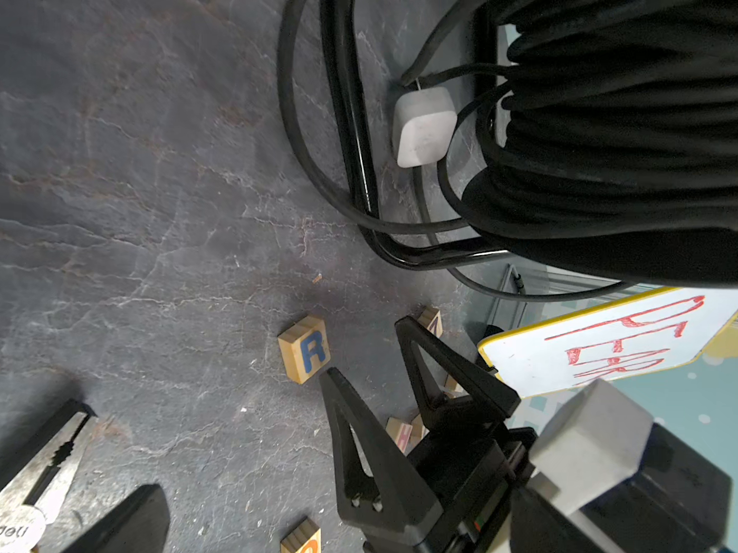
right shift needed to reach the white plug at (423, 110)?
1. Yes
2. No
1.
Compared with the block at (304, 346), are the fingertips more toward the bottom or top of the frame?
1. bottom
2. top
1.
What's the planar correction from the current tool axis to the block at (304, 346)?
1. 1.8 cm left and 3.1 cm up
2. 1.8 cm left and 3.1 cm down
2.
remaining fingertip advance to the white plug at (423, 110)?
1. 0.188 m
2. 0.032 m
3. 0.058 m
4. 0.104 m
1.
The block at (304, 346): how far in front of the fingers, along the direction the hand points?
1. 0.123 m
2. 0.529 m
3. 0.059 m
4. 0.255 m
1.
